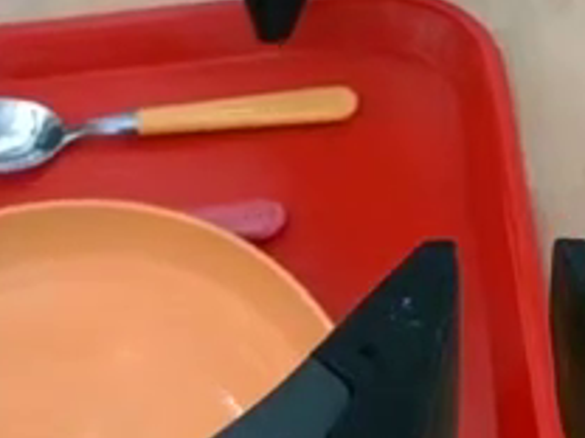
> Taking 0.5 meters as the threshold, is the spot at pixel x=116, y=287 beyond it from the camera?
no
> How far is the spot at pixel x=1, y=113 from where the picture was taken? Use metres. Leave out the unit.
0.432
> what is distance between the spot at pixel x=344, y=270 and the spot at pixel x=63, y=430
Use metres. Leave out the unit.
0.113
> Which is the closer of the two, the spot at pixel x=344, y=270 or the spot at pixel x=288, y=318?
spot at pixel x=288, y=318
